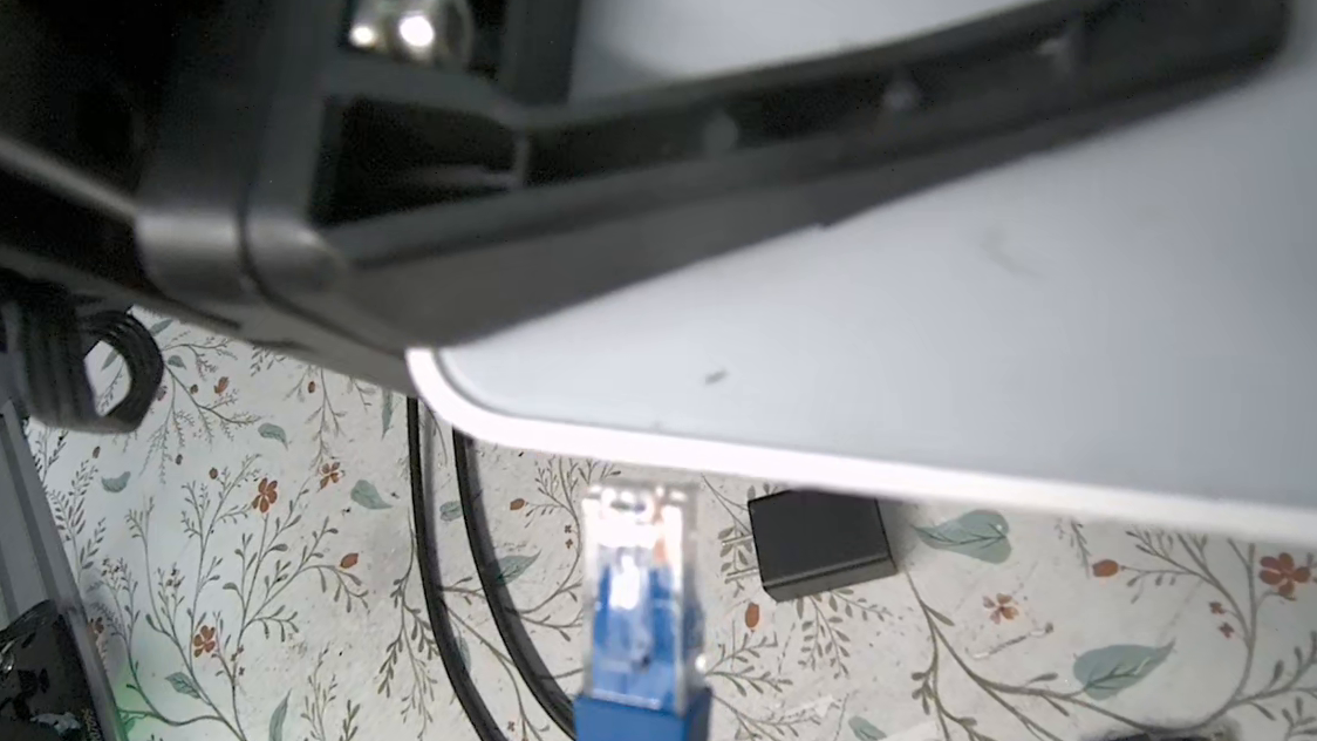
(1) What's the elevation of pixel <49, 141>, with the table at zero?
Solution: 29.6 cm
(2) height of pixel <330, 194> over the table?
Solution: 28.7 cm
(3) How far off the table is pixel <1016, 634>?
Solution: 0.0 cm
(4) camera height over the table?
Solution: 31.9 cm
